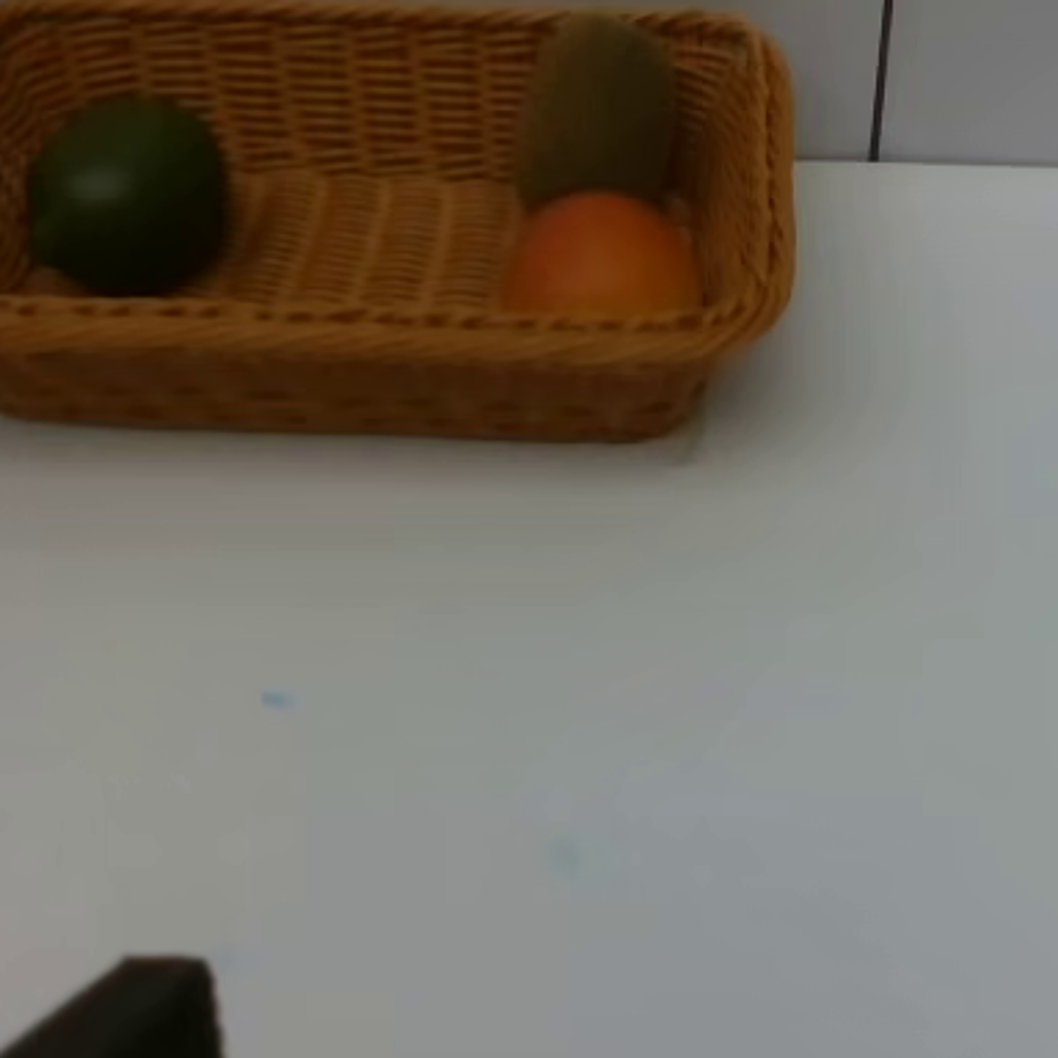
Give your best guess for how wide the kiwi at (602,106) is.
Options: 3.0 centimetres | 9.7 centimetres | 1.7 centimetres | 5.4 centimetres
5.4 centimetres

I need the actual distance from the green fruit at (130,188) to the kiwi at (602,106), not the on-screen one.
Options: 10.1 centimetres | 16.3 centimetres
16.3 centimetres

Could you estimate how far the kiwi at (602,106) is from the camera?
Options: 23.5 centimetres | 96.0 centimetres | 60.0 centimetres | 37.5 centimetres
60.0 centimetres

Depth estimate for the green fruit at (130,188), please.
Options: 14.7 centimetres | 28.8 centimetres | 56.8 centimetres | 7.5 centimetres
56.8 centimetres

